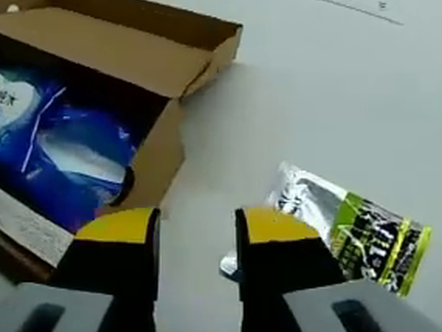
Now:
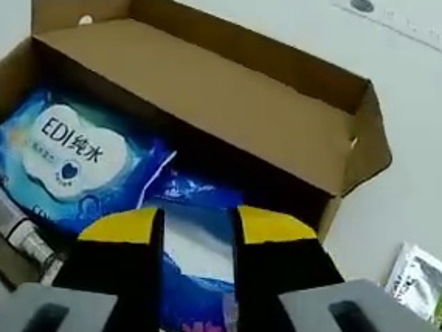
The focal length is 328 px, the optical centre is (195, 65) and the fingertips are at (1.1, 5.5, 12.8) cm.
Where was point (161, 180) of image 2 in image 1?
[54, 108]
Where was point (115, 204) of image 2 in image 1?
[22, 132]
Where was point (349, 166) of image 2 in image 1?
[195, 80]
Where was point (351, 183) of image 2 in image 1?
[191, 89]
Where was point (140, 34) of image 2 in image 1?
[56, 15]
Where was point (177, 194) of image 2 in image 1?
[66, 119]
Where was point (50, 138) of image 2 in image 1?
out of view
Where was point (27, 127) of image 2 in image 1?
out of view
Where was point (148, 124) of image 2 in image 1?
[48, 72]
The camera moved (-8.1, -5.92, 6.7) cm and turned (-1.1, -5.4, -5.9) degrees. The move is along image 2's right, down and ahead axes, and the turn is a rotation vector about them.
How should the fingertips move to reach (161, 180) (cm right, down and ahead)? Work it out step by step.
Same point in image 1: (54, 108)
Lens distortion: large, but it has little effect on this depth
With the camera's turn undone = (54, 108) rotated by (1.1, 5.4, 5.9) degrees = (86, 88)
Shift in y = 88 - 180 = -92 px
Pixels from centre = 88 - 65 = 23 px
Depth = (focal length * move down - pixels from centre * move ahead) / shift = (328 * (-5.92) - 23 * 6.7) / (-92) = (-1941.76 - 154.1) / (-92) = -2095.86 / (-92) = 22.8 cm
Right of the camera ~ -2.5 cm
Down from the camera ~ 8.3 cm
From the fingertips = (right, down, depth) - fingertips = (-2.5, 8.3, 22.8) - (1.1, 5.5, 12.8) = (-3.6, 2.8, 10.0) cm
If I closed now, would that point be between the fingertips? no
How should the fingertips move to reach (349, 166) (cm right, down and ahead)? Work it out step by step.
Same point in image 1: (195, 80)
Lens distortion: too large to triangulate
Depth ~ 20.0 cm
Right of the camera ~ 10.7 cm
Down from the camera ~ 7.0 cm
From the fingertips = (right, down, depth) - fingertips = (10.7, 7.0, 20.0) - (1.1, 5.5, 12.8) = (9.6, 1.5, 7.2) cm
If I closed now, would that point be between the fingertips? no
